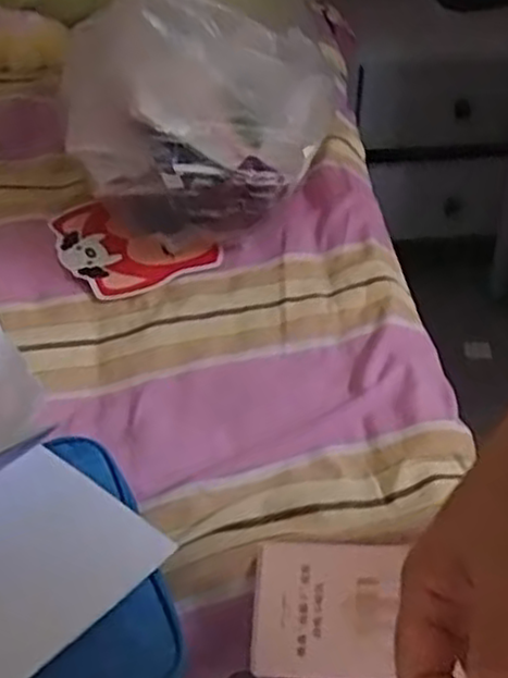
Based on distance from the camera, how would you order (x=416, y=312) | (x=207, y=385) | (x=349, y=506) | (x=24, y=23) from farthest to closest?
1. (x=24, y=23)
2. (x=416, y=312)
3. (x=207, y=385)
4. (x=349, y=506)

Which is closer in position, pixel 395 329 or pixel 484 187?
pixel 395 329

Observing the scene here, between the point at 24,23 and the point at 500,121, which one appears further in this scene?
the point at 500,121

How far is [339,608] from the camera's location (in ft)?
1.84

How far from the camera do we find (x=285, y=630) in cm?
55.9

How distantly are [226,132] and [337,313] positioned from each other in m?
0.21

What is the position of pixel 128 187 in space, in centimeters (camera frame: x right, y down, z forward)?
(-13.0, -15.8, 83.8)

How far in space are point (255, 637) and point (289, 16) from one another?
30.95 inches

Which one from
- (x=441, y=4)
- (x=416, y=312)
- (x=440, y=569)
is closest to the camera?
(x=440, y=569)

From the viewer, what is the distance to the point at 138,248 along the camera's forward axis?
83.8 cm

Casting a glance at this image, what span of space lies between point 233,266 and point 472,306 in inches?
32.97

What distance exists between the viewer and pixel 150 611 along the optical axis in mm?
493

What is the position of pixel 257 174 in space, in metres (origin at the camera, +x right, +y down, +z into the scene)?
(0.003, -0.164, 0.792)

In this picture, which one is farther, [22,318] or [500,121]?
[500,121]

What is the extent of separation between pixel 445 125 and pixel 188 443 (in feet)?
2.98

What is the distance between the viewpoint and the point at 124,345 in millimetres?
774

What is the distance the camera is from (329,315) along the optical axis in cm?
78.4

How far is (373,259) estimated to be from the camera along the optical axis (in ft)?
2.75

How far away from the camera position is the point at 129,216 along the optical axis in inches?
33.86

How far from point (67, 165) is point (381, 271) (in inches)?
15.52

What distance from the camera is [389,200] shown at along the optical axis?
1433mm

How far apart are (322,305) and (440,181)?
2.422 feet

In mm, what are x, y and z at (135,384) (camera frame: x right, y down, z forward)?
(-107, 41, 738)
